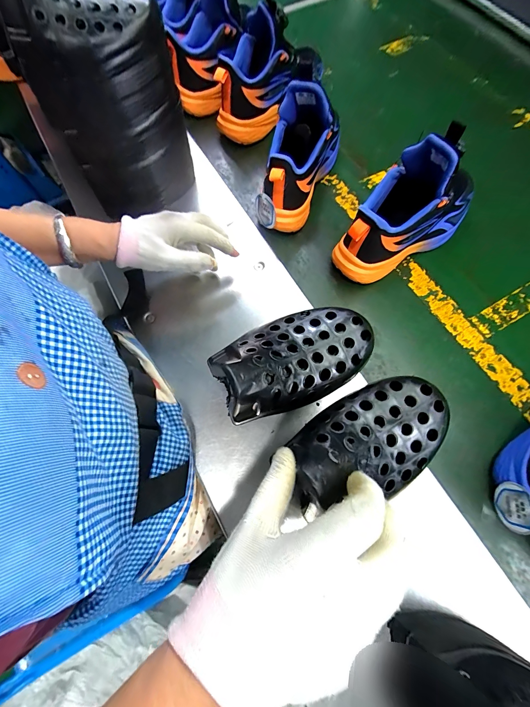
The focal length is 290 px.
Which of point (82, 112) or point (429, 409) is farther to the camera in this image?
point (82, 112)

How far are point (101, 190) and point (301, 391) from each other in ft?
1.354

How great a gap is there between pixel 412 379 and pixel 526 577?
0.960 ft

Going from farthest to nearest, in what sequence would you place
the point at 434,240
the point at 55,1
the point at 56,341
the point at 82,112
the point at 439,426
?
the point at 434,240 > the point at 82,112 > the point at 55,1 > the point at 439,426 > the point at 56,341

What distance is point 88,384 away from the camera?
0.225 m

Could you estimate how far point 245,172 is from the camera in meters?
0.538

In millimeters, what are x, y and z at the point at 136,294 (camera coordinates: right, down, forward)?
(-183, -84, 414)

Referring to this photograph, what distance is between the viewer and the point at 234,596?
5.65 inches

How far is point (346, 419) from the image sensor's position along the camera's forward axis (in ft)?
0.728

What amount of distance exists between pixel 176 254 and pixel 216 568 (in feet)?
0.987

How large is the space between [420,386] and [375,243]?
226 millimetres

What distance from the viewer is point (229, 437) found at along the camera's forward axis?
0.349m

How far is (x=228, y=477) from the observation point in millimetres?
338

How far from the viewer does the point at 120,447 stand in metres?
0.240

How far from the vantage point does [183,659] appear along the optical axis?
13.6 centimetres

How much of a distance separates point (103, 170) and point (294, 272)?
30.1 cm

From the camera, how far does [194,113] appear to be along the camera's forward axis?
0.580 metres

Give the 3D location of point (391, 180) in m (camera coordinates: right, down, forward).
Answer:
(0.169, -0.231, 0.388)

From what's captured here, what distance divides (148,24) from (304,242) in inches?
12.19

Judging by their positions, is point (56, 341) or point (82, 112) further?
point (82, 112)

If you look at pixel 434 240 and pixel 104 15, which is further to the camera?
pixel 434 240

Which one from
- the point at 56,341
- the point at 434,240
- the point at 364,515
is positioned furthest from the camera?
the point at 434,240

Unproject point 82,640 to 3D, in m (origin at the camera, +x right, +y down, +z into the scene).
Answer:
(-0.253, 0.397, 0.402)
